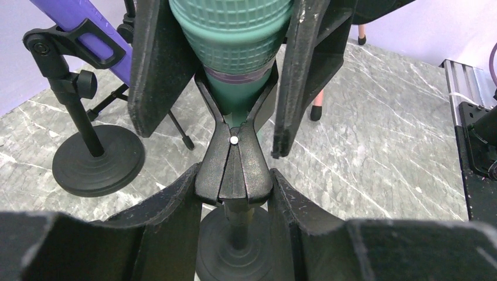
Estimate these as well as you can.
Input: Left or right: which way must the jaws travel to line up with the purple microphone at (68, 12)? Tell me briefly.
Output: Going by the photo, left.
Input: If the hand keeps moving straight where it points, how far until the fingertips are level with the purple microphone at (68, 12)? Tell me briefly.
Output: It's 127mm.
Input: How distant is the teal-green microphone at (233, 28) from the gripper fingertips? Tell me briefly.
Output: About 88mm from the teal-green microphone at (233, 28).
